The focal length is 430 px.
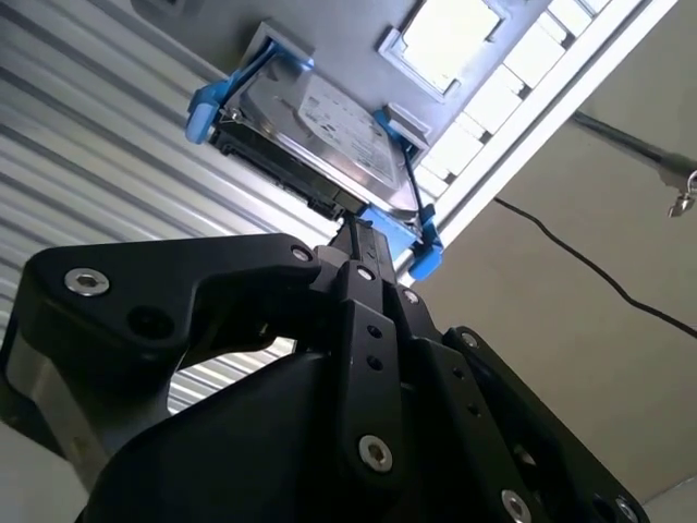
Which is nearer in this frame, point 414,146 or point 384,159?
point 384,159

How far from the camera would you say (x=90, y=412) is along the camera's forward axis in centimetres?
6.5

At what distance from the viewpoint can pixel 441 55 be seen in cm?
27.4

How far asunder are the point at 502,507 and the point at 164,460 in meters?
0.049

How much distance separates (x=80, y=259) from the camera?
0.075m

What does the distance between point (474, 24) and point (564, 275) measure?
1.263 meters

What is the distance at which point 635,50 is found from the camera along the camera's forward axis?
3.308 feet

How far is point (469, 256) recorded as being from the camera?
1316mm

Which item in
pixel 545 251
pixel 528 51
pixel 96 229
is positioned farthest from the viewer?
pixel 545 251

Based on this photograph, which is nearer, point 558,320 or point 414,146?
point 414,146

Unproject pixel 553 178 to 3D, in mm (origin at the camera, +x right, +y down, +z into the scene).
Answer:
(569, -222, 1178)

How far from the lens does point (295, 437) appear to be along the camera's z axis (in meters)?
0.071

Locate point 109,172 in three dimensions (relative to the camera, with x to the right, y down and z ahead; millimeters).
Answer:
(-185, -68, 335)

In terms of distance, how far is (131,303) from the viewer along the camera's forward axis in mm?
72

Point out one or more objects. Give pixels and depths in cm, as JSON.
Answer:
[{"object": "disk", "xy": [327, 131], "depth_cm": 19.9}]

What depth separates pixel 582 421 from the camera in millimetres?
1761

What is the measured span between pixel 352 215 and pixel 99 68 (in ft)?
0.776

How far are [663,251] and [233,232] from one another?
4.648 ft
